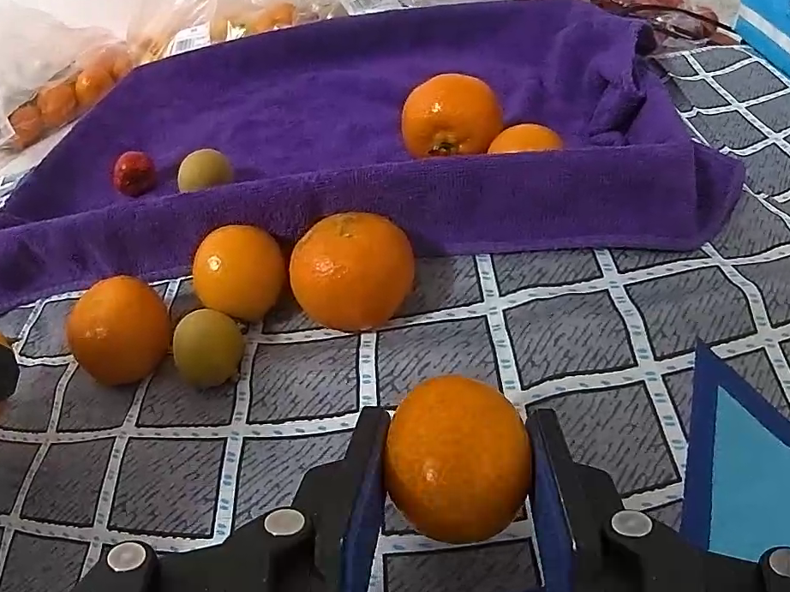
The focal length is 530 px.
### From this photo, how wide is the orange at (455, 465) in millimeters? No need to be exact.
29 mm

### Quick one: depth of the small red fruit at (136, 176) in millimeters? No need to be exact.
236 mm

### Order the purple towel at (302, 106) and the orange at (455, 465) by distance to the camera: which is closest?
the orange

